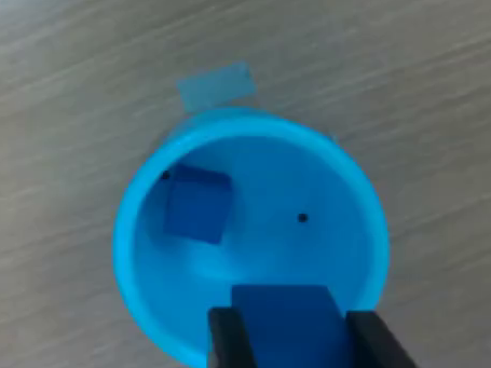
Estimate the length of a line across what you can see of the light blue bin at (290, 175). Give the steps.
Actual size ~ 9.6 cm
Edge pixels: (116, 273), (368, 181)
Apparent size = sqrt((368 - 116)**2 + (273 - 181)**2) = 268 px
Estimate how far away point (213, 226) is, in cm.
28.0
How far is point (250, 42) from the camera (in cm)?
29.8
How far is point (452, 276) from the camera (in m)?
0.32
